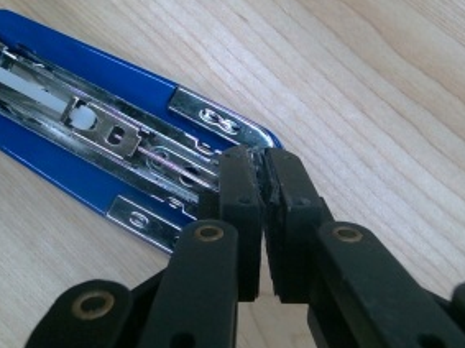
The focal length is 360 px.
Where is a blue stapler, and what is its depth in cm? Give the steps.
Position in the image: (119, 133)
Edges: (25, 165), (85, 45)
Apparent size = sqrt((85 - 25)**2 + (165 - 45)**2) = 134 px
Real size ~ 5.2 cm
Distance from the camera = focal length * real size / apparent size = 360 * 5.2 / 134 = 14.0 cm
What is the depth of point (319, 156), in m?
0.14
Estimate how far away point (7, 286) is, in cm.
13.7
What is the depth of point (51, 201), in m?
0.14
